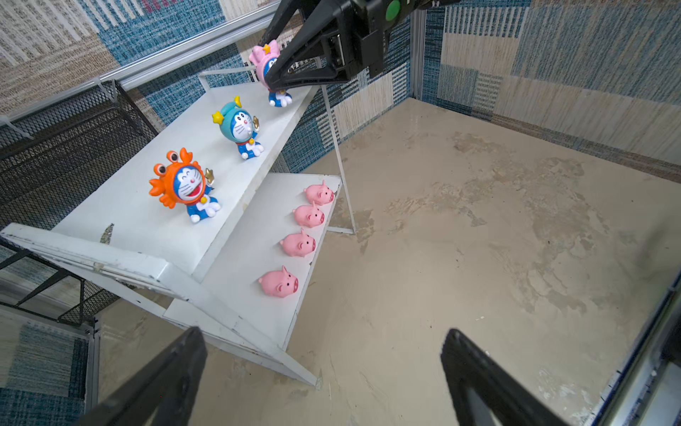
more remote of the spot at x=559, y=363 and the spot at x=340, y=50: The spot at x=559, y=363
more remote of the spot at x=371, y=363 and the spot at x=135, y=187: The spot at x=371, y=363
more remote of the spot at x=560, y=74 and the spot at x=259, y=365: The spot at x=560, y=74
the spot at x=156, y=252 → the spot at x=560, y=74 length: 84.4cm
camera range to the spot at x=156, y=252: 17.9cm
3D dist the spot at x=559, y=363 to the spot at x=371, y=363: 26.6cm
the spot at x=259, y=365 / the spot at x=135, y=187 distance: 34.8cm
